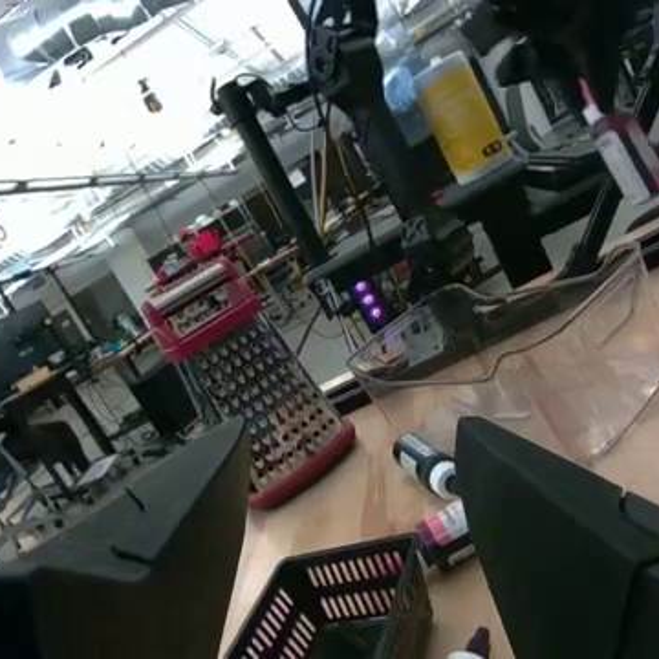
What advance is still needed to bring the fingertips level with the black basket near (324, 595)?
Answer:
223mm
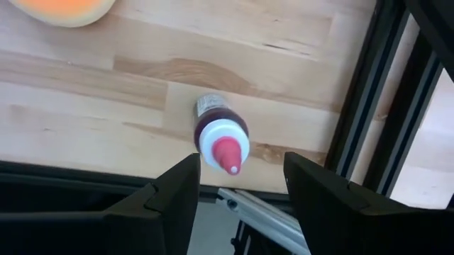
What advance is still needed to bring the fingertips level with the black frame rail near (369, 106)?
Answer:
122mm
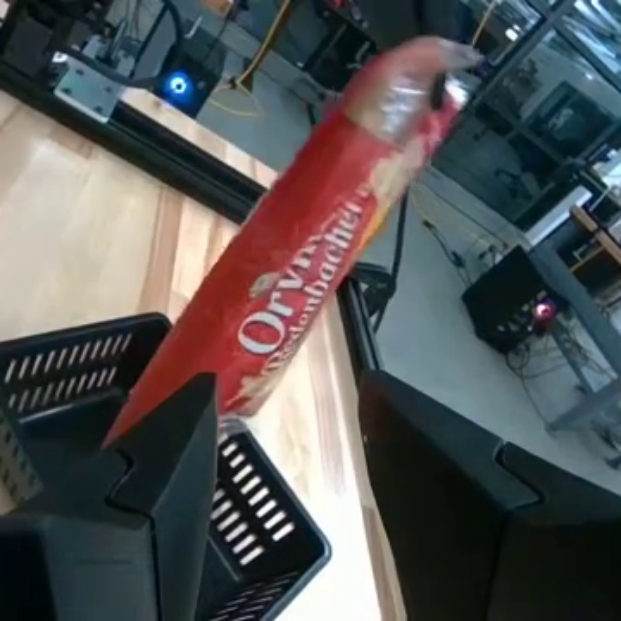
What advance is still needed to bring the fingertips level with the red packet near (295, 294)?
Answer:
44mm
